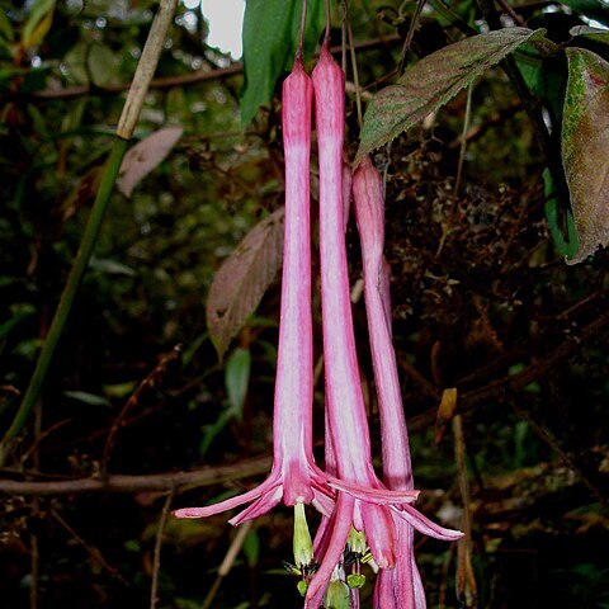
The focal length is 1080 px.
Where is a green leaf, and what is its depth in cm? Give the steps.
Location: (434, 84)
Opposite edges: (355, 157), (543, 31)
Size in pixels = √((543 − 355)² + (157 − 31)²) = 226 px
True size ≈ 5.4 cm
Depth = focal length × true size / size in pixels = 1080 × 5.4 / 226 = 25.8 cm
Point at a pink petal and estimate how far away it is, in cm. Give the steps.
Location: (374, 492)
Opposite edges: (330, 485), (415, 500)
Size in pixels = √((415 − 330)² + (500 − 485)²) = 86 px
True size ≈ 2.0 cm
Depth = focal length × true size / size in pixels = 1080 × 2.0 / 86 = 25.1 cm
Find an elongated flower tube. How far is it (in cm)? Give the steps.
Location: (293, 338)
Opposite edges: (297, 558), (301, 64)
Size in pixels = √((301 − 297)² + (558 − 64)²) = 494 px
True size ≈ 12.5 cm
Depth = focal length × true size / size in pixels = 1080 × 12.5 / 494 = 27.3 cm
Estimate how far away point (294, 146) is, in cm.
29.5
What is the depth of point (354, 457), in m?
0.269
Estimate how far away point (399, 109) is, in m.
0.259
